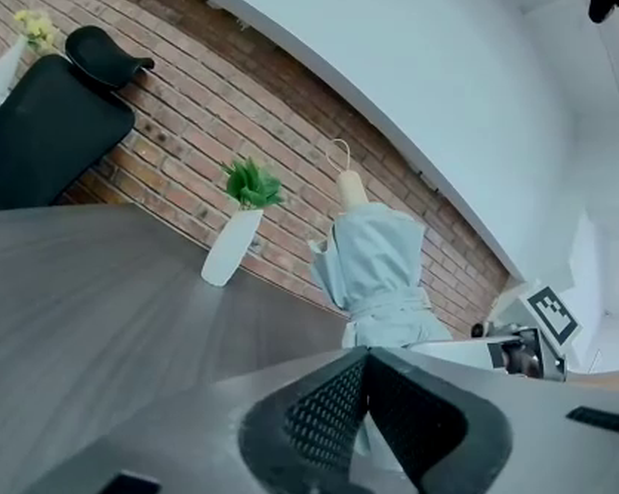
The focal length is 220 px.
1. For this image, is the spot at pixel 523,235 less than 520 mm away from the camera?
no
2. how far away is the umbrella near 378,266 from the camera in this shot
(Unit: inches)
around 6.7 in
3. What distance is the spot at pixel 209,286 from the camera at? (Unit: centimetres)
around 52.1 cm
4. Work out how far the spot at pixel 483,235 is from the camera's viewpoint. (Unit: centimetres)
around 91.1 cm
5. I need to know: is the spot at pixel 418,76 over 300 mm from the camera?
yes
